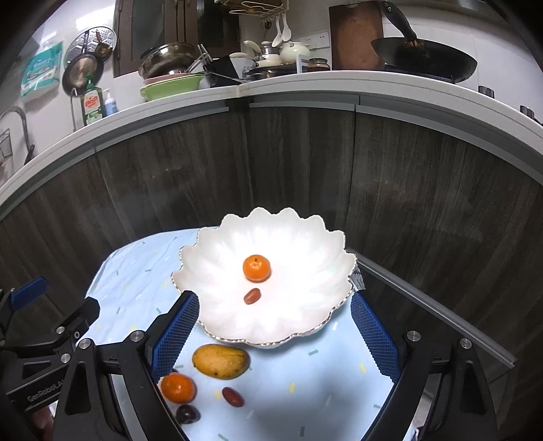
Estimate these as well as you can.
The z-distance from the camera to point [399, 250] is 0.37 meters.
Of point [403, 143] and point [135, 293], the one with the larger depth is point [135, 293].
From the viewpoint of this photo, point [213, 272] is 0.37 meters away.
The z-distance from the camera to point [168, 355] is 0.07 meters.
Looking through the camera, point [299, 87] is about 0.35 meters away.
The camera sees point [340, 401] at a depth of 0.19 meters.
